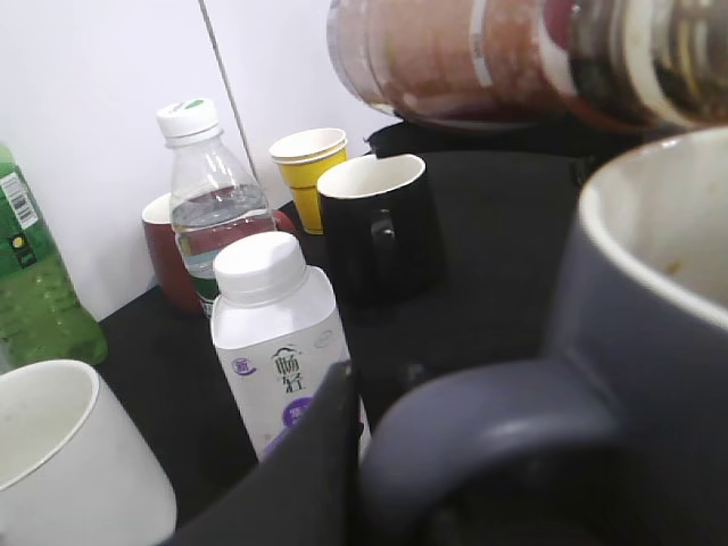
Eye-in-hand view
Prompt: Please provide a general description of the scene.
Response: Several cups, mugs and bottles stand on a dark surface in front of a pale wall. A large mug with a rounded handle is close to the camera on the right, and part of another container extends into the view from above.

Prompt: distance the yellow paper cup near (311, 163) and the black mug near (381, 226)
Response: 0.144m

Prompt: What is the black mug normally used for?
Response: Drinking hot beverages

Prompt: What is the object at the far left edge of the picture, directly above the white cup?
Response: It is a green plastic bottle with a barcode on its label.

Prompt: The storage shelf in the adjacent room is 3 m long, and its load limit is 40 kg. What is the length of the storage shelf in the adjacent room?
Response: The storage shelf is 3 m long.

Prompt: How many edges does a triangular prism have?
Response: A triangular prism has nine edges.

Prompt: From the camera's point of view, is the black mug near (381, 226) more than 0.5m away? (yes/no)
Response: No

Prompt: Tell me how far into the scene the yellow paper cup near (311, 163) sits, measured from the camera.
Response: 0.473m

